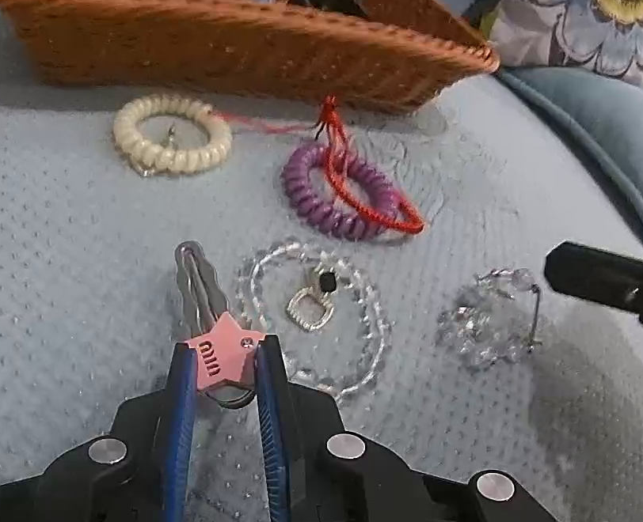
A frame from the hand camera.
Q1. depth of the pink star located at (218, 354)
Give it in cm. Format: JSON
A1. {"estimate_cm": 12.7}

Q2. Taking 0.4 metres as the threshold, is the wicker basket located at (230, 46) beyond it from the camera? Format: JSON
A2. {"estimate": false}

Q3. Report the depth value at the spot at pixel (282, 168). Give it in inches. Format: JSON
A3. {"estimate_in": 8.8}

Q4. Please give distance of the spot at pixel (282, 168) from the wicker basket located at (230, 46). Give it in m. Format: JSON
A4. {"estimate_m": 0.065}

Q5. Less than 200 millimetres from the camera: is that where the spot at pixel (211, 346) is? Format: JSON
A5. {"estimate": true}

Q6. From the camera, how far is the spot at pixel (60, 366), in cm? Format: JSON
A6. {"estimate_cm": 12.6}

